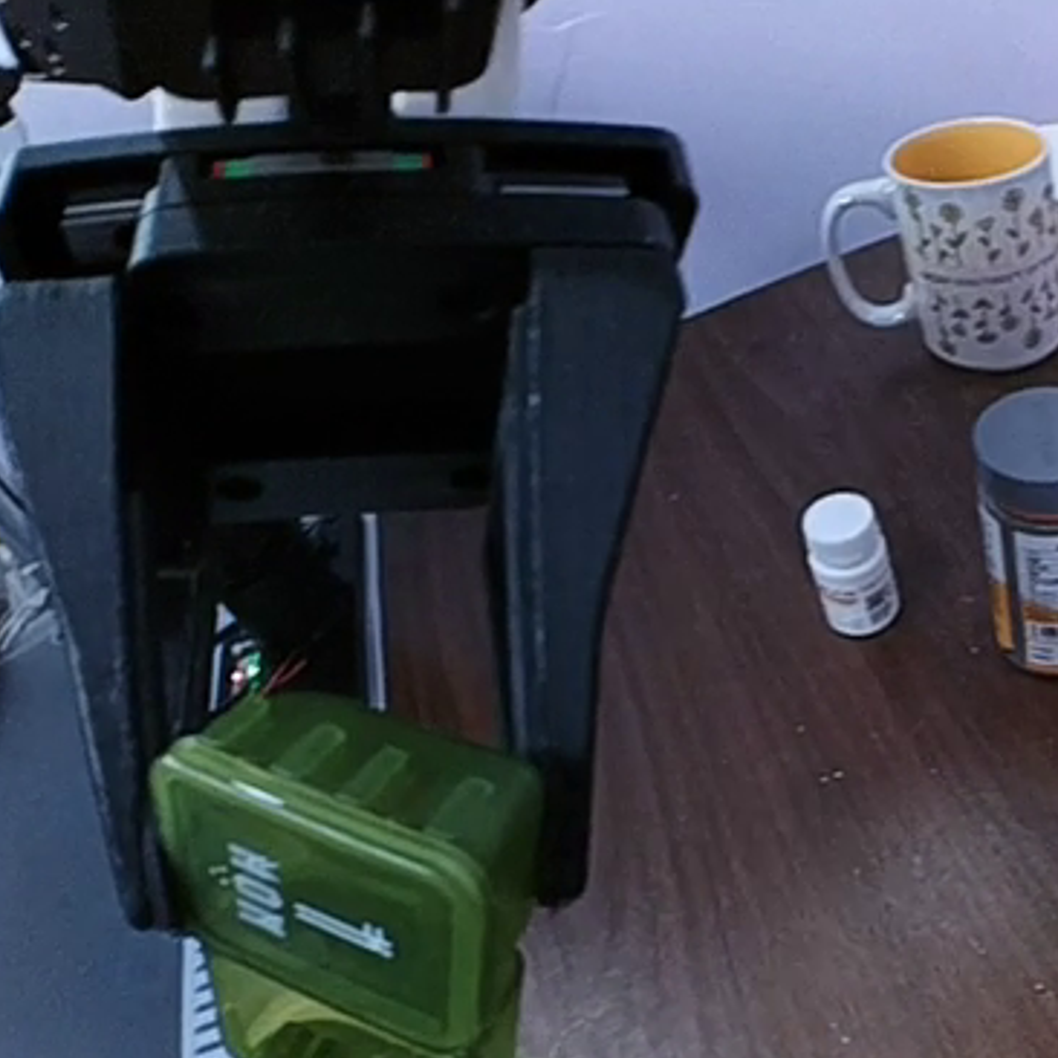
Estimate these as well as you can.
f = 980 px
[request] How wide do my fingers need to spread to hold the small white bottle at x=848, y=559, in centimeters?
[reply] 3.4
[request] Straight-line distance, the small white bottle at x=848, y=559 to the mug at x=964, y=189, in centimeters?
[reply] 19.9
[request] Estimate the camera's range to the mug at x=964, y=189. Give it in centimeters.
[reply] 42.2
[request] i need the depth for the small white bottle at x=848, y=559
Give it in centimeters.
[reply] 39.1
